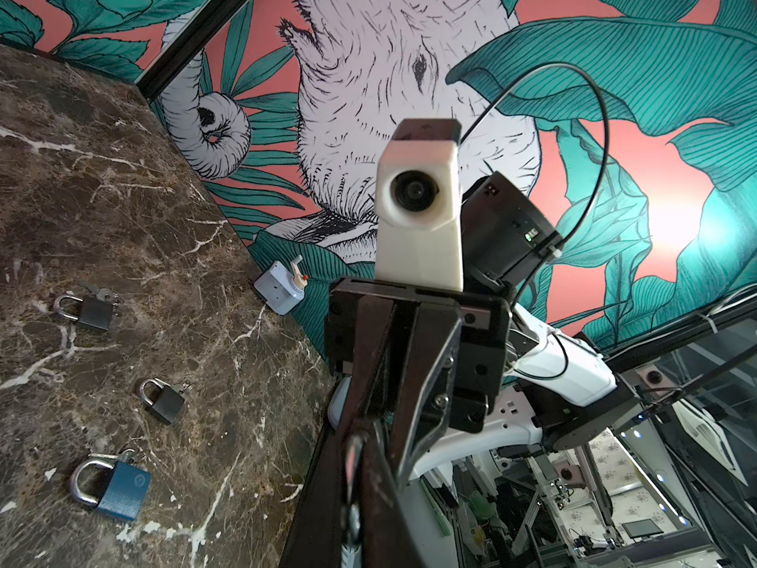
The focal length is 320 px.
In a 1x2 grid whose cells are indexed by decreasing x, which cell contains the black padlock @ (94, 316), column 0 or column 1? column 1
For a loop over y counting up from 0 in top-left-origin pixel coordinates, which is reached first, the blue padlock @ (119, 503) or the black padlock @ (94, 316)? the black padlock
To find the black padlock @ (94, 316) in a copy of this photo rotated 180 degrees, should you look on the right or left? right
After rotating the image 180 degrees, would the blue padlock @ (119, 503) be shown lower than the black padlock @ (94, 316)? no
